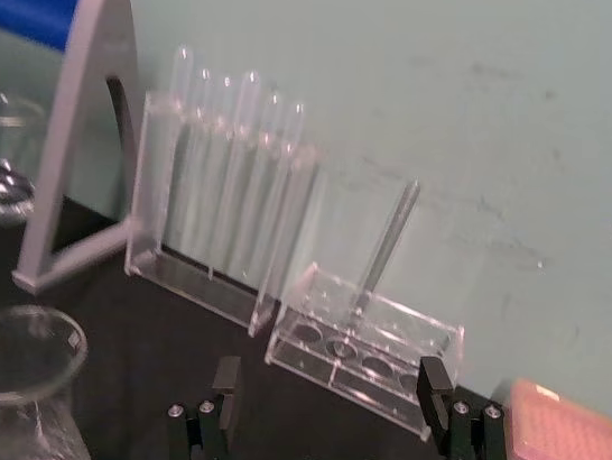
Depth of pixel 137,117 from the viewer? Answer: 436 mm
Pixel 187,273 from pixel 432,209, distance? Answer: 261 mm
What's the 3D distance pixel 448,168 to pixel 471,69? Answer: 82 mm
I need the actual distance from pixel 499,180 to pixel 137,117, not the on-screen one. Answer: 343 mm
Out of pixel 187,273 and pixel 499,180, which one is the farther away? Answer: pixel 187,273
